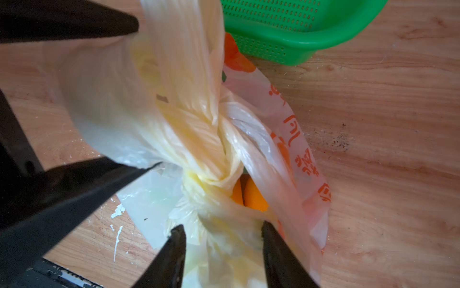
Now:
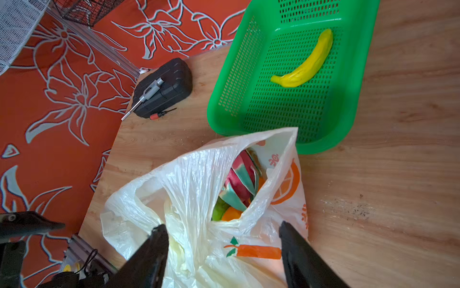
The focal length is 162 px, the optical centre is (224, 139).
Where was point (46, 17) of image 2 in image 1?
out of view
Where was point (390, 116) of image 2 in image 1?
[391, 31]
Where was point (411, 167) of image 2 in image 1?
[401, 93]
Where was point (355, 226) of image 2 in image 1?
[331, 160]
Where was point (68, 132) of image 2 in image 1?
out of view
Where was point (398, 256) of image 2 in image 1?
[369, 187]
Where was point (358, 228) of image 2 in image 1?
[335, 161]
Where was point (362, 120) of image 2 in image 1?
[359, 33]
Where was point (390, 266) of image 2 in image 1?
[360, 197]
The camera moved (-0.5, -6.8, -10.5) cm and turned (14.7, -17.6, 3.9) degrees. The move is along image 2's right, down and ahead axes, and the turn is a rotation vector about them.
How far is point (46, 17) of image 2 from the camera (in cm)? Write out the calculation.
Match in image 1: out of view, so can't triangulate
Depth ~ 58.2 cm
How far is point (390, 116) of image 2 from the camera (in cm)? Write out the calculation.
Match in image 1: (391, 31)
Lens distortion: small, but non-square pixels can throw off triangulation
Depth ~ 27.7 cm
